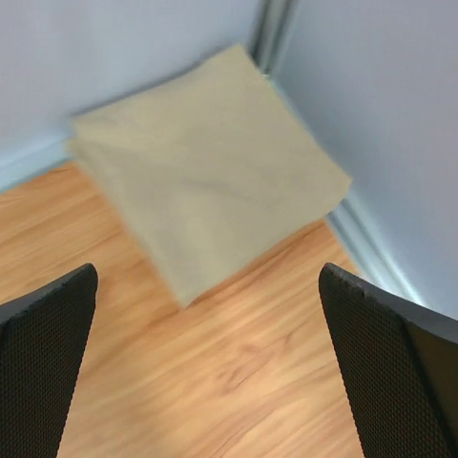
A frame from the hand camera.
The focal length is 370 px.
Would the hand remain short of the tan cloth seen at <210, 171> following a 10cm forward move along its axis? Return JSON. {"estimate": true}
